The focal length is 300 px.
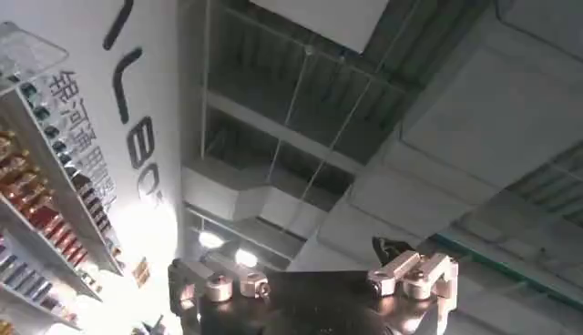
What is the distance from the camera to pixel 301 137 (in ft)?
13.604

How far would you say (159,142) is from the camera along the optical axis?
162.70 inches

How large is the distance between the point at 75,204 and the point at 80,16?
4.420 feet

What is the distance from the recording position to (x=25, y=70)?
1553 mm

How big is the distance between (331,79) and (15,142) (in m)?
3.473

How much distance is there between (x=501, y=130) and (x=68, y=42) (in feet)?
9.688

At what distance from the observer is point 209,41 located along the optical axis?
147.07 inches

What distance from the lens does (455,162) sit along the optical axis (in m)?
2.459

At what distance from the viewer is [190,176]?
5779 mm

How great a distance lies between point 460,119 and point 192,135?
13.986 feet

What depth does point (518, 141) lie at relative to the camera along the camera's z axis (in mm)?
2100

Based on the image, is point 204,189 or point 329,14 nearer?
point 329,14

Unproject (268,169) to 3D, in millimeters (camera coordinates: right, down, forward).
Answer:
(-533, -74, 6027)

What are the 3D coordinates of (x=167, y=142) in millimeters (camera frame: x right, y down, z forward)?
(-1861, -451, 4375)

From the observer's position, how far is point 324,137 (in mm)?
4191

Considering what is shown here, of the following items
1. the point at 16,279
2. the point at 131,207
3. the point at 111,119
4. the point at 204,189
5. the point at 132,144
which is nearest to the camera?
the point at 16,279

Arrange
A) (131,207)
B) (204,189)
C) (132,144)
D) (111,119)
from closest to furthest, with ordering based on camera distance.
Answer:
(111,119) → (132,144) → (131,207) → (204,189)

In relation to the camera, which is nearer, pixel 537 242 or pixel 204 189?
pixel 537 242

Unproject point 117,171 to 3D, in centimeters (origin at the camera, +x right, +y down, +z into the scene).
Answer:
(-203.2, -2.1, 342.0)

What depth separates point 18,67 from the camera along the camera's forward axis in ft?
5.007

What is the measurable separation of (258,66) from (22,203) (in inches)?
139.62

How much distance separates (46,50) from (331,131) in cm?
320.5

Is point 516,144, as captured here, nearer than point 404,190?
Yes
